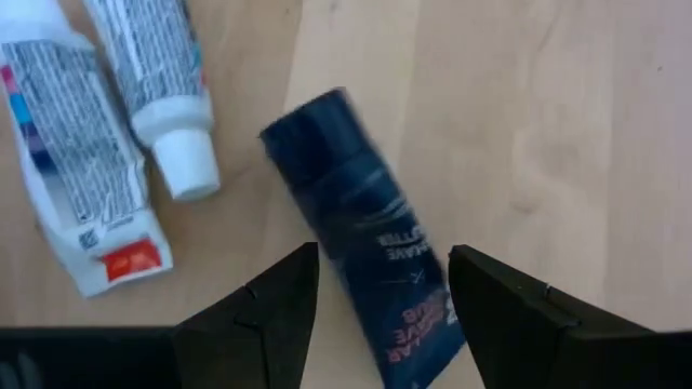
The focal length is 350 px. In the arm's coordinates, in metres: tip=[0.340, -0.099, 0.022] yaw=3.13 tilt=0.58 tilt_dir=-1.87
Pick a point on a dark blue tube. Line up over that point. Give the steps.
Dark blue tube: pixel (368, 286)
Going straight down, the gripper lands at: (382, 257)
Offset right in the picture: about -0.006 m
Offset up in the picture: about -0.008 m
Picture right, in the arm's axes = (cos(yaw), sin(yaw)) = (cos(3.13), sin(3.13)) = (-1.000, 0.012)
Picture up, in the arm's axes = (-sin(yaw), cos(yaw)) = (-0.012, -1.000)
Move = offset right * picture right + offset up * picture up = -0.006 * (-1.000, 0.012) + (-0.008) * (-0.012, -1.000) = (0.006, 0.008) m
Goal = tip + move = (0.340, -0.099) + (0.006, 0.008) = (0.346, -0.091) m
Distance to move = sqrt(0.006^2 + 0.008^2) = 0.010 m
Lined up before moving (within 0.02 m)? 0.010 < 0.02, so yes
